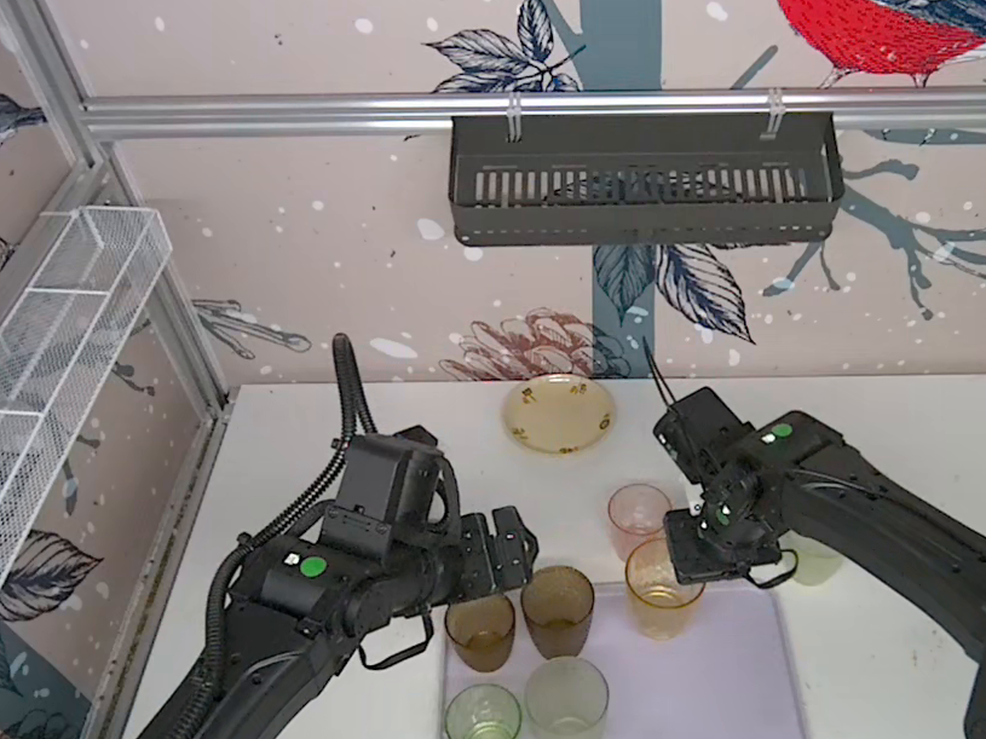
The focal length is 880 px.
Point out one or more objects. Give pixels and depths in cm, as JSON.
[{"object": "small green ribbed cup", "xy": [483, 722], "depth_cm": 90.5}, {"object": "tall pale green cup", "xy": [568, 714], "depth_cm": 90.7}]
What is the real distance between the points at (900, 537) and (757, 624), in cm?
42.8
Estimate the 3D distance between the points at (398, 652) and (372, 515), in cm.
11.3
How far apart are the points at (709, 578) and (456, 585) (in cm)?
25.2
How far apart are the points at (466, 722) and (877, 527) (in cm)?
49.8
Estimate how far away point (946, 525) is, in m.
0.577
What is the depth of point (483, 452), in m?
1.159
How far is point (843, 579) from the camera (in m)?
1.020
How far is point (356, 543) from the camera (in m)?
0.587
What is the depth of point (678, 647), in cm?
96.3
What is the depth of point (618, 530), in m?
0.986
